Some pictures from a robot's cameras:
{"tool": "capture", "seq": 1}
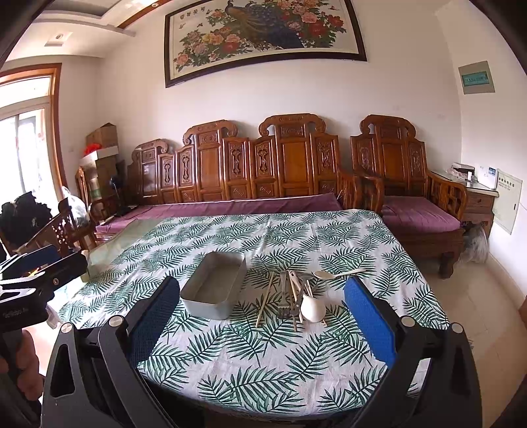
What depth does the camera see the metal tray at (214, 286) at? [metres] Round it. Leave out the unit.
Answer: 0.5
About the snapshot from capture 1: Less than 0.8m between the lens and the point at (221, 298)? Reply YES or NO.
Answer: YES
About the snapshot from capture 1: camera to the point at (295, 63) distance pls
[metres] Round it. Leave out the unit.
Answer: 1.2
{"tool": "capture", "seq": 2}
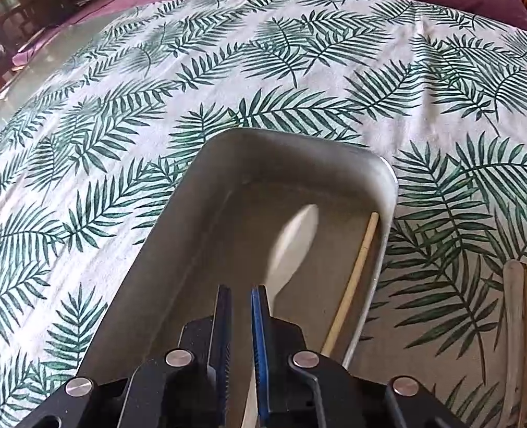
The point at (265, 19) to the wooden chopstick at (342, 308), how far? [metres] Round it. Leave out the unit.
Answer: 0.4
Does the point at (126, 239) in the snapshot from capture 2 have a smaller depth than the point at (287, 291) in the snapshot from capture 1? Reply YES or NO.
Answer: YES
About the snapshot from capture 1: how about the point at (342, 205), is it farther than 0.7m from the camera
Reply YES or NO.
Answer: YES
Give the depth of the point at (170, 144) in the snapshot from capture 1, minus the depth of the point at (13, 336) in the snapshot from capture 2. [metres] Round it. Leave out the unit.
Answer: 1.5
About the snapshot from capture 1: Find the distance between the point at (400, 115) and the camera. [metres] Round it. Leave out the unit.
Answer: 1.2
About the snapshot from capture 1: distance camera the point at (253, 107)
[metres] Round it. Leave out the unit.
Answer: 1.5
